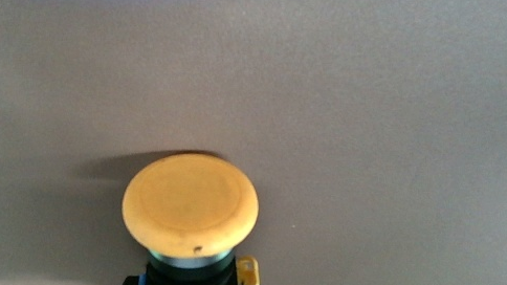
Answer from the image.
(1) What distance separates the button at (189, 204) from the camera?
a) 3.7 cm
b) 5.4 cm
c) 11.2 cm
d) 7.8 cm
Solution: c
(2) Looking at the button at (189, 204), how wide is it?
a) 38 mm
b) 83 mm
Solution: a
